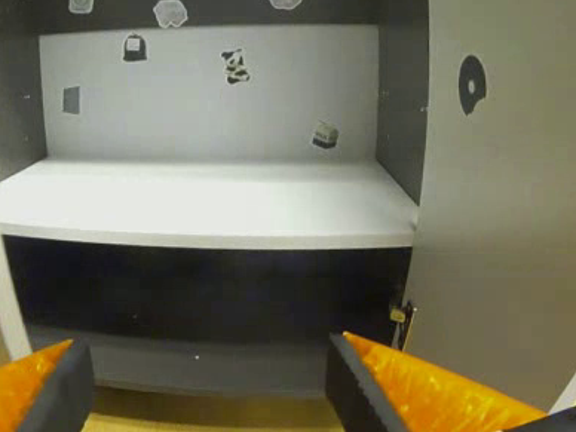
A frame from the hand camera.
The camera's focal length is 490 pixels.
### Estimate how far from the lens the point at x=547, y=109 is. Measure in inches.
8.3 in.

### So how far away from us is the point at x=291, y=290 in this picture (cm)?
67.9 cm.

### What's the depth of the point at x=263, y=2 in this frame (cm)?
58.9 cm.

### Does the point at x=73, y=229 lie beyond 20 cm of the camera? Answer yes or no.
Yes.

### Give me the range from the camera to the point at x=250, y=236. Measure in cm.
42.9 cm.

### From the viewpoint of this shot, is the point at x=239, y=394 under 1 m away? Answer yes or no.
Yes.

